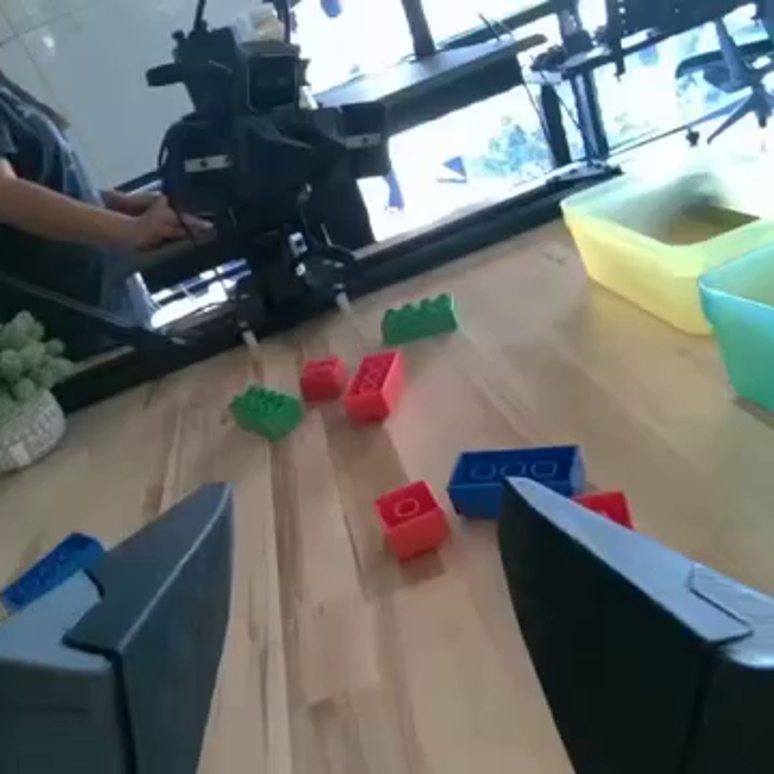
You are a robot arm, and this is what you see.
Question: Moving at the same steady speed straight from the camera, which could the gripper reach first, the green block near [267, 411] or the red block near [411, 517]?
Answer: the red block

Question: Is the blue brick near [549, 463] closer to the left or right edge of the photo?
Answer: right

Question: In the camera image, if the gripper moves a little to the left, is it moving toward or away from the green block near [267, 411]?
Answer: toward

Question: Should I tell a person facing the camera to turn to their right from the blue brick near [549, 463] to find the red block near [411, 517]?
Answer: yes

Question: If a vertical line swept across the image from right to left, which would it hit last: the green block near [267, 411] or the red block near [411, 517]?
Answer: the green block

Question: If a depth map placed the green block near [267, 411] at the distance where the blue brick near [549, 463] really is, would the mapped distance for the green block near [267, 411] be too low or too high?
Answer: too low

